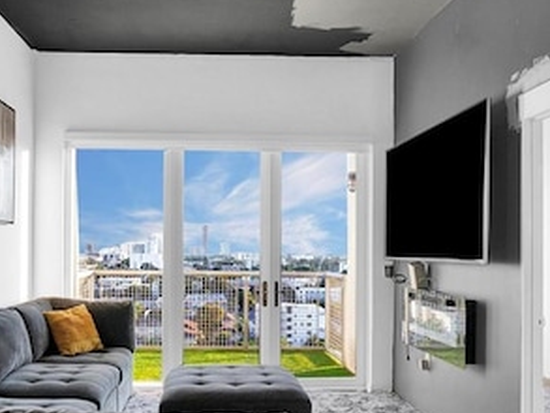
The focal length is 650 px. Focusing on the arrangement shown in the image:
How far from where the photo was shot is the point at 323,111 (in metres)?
5.64

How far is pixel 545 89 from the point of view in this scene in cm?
325

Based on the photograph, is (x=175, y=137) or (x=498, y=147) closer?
(x=498, y=147)

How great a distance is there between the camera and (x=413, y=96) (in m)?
5.21

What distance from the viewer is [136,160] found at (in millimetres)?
5538

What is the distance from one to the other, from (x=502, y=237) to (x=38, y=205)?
3604 millimetres

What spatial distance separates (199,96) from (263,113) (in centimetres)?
56

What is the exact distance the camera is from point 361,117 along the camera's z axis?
569 centimetres

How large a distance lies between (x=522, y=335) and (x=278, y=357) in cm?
259

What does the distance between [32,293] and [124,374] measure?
1505mm

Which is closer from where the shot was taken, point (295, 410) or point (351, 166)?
point (295, 410)

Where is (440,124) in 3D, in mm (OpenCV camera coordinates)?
(1014, -498, 4178)

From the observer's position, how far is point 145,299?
215 inches

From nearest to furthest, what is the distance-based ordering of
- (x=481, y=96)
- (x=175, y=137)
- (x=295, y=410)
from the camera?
(x=295, y=410)
(x=481, y=96)
(x=175, y=137)

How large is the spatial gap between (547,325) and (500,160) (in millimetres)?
3167

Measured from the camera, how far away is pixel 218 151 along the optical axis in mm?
5574

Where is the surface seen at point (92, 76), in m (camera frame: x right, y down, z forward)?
(-1.53, -1.09, 5.42)

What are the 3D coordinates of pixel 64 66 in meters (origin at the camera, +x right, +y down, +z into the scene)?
(-1.77, -1.17, 5.39)

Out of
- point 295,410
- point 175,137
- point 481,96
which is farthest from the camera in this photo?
point 175,137

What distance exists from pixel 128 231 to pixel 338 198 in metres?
1.85

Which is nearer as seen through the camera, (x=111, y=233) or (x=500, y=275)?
(x=500, y=275)

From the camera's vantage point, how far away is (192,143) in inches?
216

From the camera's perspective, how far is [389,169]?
5.12 metres
